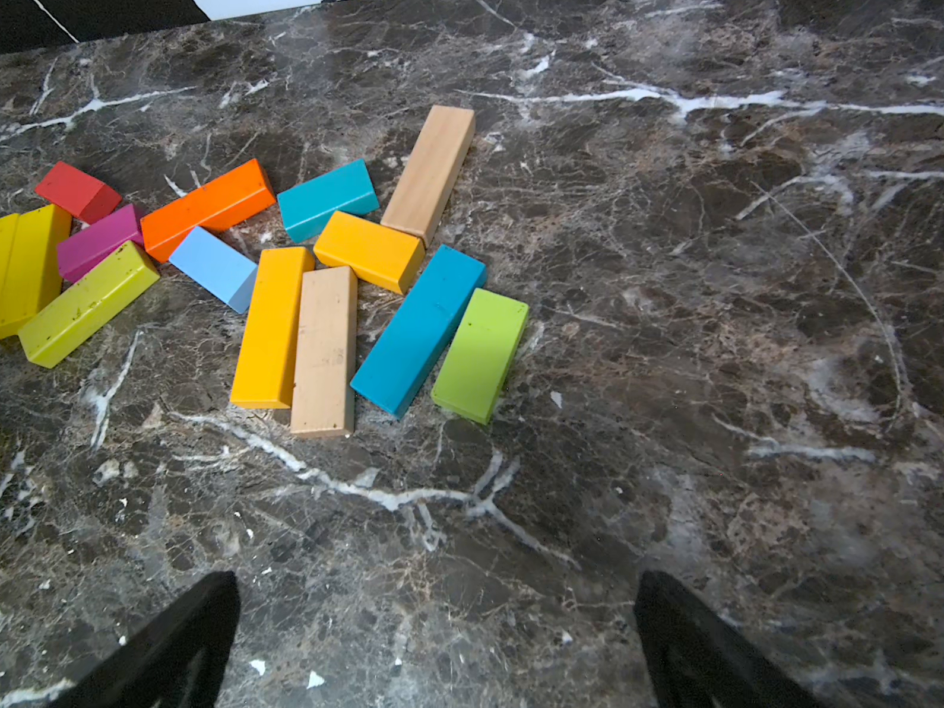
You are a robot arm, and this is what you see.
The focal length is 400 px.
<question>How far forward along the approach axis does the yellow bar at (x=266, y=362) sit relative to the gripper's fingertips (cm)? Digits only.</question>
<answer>13.3</answer>
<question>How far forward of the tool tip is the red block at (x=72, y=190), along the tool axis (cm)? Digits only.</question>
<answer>25.7</answer>
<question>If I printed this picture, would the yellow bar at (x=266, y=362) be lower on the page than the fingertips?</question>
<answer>no</answer>
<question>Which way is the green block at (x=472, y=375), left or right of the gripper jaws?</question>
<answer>right</answer>
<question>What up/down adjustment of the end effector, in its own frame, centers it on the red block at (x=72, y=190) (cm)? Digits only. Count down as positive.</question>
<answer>-6.1</answer>
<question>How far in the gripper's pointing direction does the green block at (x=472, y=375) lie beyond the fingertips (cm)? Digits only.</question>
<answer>11.1</answer>
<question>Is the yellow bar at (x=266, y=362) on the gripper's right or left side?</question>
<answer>left</answer>
